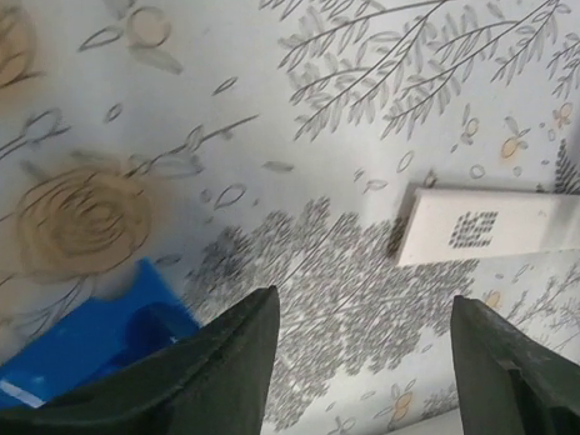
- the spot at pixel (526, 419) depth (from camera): 77mm
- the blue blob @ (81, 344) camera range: 131mm
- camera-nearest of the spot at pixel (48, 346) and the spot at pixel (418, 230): the spot at pixel (48, 346)
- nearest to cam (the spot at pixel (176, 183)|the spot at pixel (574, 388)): the spot at pixel (574, 388)
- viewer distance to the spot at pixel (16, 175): 115mm
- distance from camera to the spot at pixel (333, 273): 174mm
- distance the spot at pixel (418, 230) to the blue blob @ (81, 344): 105mm
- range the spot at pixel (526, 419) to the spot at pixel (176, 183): 92mm
